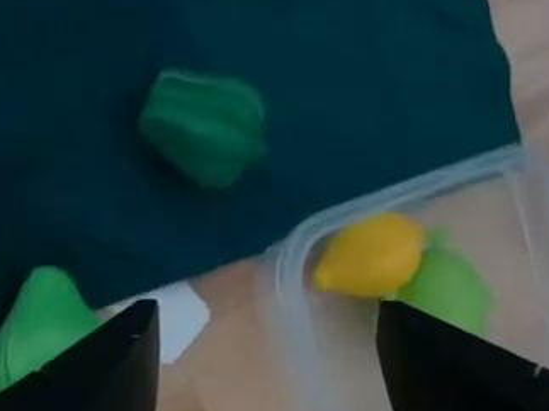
To land on the green toy vegetable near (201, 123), should the light green toy near (50, 321) move up or down on screen?

up

Should the gripper move to the right or to the left in order to pull away from the light green toy near (50, 321)?

right

Horizontal centring check: should the yellow lemon toy near (371, 262) move left or right, with the camera held still?

left

Does the green toy vegetable lie to the left of the claw here?

yep

To be placed on the green toy vegetable, does the yellow lemon toy near (371, 262) have to go down or up in the frame?

up

